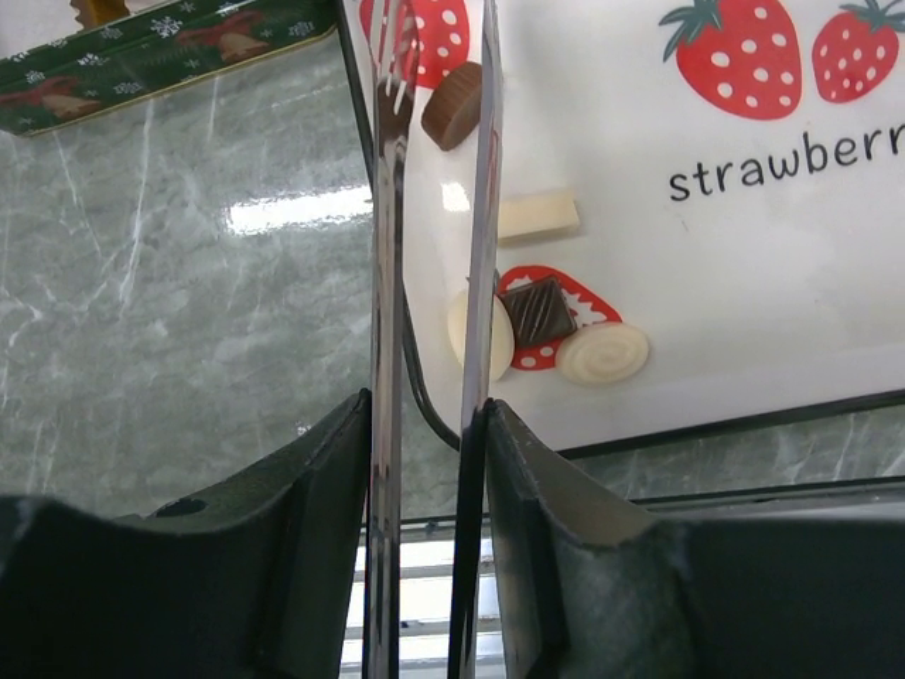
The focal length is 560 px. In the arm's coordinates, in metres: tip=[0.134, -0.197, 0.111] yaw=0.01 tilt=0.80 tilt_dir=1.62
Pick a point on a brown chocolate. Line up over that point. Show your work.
Brown chocolate: pixel (450, 116)
Where the gripper would land: (447, 366)
Error right in the picture ≈ 0.000 m
Error up in the picture ≈ 0.104 m
Picture right, in the arm's axes = (cos(yaw), sin(yaw)) = (cos(0.01), sin(0.01)) = (1.000, 0.010)
Picture up, in the arm's axes = (-sin(yaw), cos(yaw)) = (-0.010, 1.000)
Move = error right × picture right + error up × picture up = 0.000 × (1.000, 0.010) + 0.104 × (-0.010, 1.000) = (-0.001, 0.104) m
Target = tip + move = (0.134, -0.197) + (-0.001, 0.104) = (0.133, -0.093) m
Length of the move = √((-0.001)² + 0.104²) = 0.104 m
Lined up before the move (within 0.02 m)? 0.104 ≥ 0.02, so no
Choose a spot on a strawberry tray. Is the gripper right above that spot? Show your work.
Strawberry tray: pixel (724, 135)
Where the gripper would land: (447, 366)
Error right in the picture ≈ 0.115 m
Error up in the picture ≈ 0.099 m
Picture right, in the arm's axes = (cos(yaw), sin(yaw)) = (cos(0.01), sin(0.01)) = (1.000, 0.010)
Picture up, in the arm's axes = (-sin(yaw), cos(yaw)) = (-0.010, 1.000)
Move = error right × picture right + error up × picture up = 0.115 × (1.000, 0.010) + 0.099 × (-0.010, 1.000) = (0.114, 0.100) m
Target = tip + move = (0.134, -0.197) + (0.114, 0.100) = (0.248, -0.097) m
Length of the move = √(0.114² + 0.100²) = 0.152 m
Lined up (within 0.02 m)? 0.152 ≥ 0.02, so no
